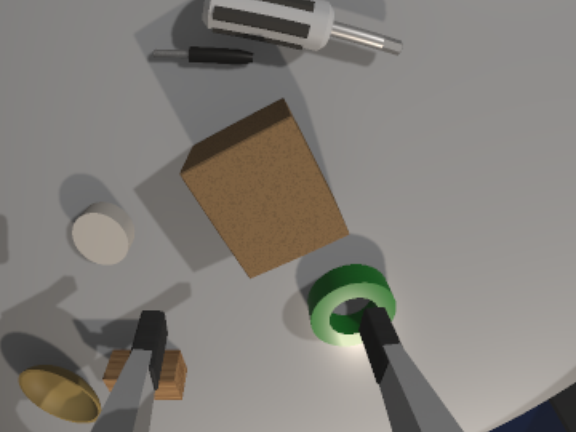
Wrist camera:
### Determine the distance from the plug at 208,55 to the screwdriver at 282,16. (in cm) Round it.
4 cm.

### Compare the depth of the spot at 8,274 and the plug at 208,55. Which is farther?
The spot at 8,274.

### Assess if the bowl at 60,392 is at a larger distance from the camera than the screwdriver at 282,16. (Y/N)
Y.

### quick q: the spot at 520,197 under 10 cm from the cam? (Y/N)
N.

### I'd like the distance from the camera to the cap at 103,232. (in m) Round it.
0.20 m.

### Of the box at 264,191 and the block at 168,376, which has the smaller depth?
The box.

